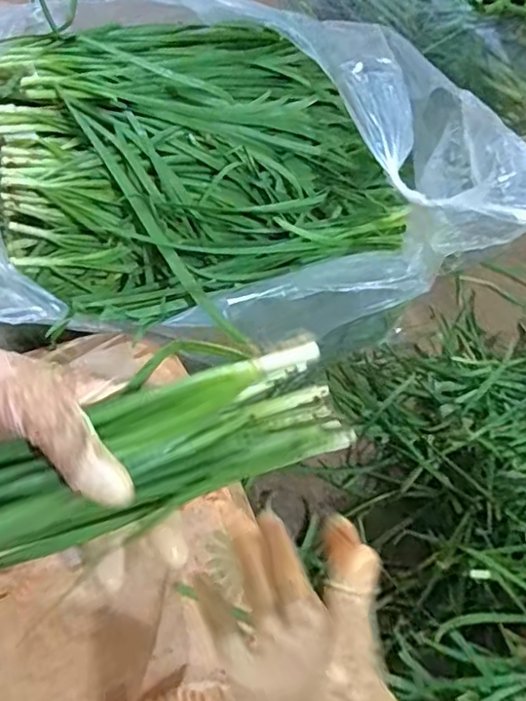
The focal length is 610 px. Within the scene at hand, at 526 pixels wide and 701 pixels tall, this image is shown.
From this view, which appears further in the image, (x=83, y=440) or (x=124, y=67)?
(x=124, y=67)

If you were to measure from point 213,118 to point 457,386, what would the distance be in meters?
0.595

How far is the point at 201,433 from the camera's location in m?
0.313

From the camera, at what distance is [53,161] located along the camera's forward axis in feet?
1.696

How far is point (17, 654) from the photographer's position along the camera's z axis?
0.380 metres

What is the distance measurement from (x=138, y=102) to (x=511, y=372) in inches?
28.72

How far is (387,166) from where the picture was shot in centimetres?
60.2

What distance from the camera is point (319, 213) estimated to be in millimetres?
679

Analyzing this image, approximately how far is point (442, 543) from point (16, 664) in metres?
0.666

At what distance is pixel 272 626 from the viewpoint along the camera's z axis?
347 millimetres

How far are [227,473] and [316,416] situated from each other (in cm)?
5.8

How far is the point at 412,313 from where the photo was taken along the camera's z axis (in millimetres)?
1103

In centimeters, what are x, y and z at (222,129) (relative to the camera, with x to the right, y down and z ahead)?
(-4.6, -24.9, 63.4)

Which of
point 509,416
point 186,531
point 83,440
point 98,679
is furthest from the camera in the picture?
point 509,416

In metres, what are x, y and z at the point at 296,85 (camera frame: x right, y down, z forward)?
(0.039, -0.323, 0.686)

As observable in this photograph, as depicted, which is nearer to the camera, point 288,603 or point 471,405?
point 288,603

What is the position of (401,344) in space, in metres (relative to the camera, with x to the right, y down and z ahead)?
(0.224, -0.028, 1.074)

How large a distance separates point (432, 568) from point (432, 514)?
6.6 centimetres

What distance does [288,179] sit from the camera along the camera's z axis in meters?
0.661

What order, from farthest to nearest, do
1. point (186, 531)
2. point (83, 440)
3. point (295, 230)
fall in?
point (295, 230) > point (186, 531) > point (83, 440)

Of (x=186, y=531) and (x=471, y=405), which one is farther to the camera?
(x=471, y=405)

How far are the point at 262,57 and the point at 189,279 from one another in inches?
12.43

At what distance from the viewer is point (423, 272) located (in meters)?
0.592
